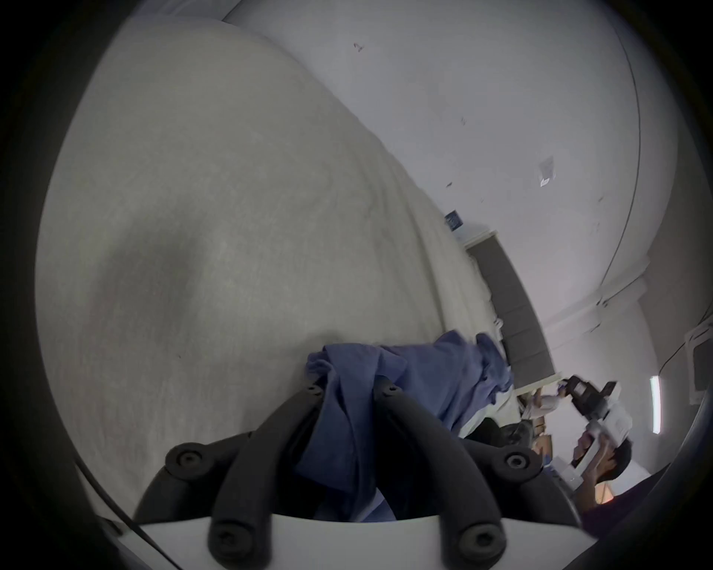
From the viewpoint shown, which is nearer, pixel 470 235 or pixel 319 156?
pixel 319 156

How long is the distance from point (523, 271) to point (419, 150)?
2.030 metres

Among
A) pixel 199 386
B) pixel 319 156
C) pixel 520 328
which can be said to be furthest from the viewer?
pixel 520 328

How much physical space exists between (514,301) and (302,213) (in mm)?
1455

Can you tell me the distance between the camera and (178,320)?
63 mm

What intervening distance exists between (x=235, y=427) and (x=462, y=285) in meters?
0.714

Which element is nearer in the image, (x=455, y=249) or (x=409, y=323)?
(x=409, y=323)

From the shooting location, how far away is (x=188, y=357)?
0.201 ft

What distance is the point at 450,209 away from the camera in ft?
4.448

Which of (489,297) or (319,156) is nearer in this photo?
(319,156)

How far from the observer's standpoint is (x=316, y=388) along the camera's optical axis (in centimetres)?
8.7

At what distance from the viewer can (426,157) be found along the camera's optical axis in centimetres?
103.8

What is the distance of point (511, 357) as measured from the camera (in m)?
0.985

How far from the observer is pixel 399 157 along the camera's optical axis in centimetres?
103.7

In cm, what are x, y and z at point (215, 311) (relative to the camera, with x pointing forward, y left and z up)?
(7.8, 6.2, -1.1)

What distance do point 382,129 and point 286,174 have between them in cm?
105.9

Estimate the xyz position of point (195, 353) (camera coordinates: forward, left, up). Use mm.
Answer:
(64, 64, -27)

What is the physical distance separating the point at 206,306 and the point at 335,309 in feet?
0.271

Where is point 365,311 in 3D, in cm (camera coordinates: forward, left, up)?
(16.8, -0.7, -2.0)

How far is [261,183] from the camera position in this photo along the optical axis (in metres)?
0.127

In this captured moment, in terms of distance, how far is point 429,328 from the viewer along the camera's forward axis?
26.5 cm

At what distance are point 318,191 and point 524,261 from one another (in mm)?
2562

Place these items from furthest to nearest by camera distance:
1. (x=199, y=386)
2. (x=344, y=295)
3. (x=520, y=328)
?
(x=520, y=328), (x=344, y=295), (x=199, y=386)
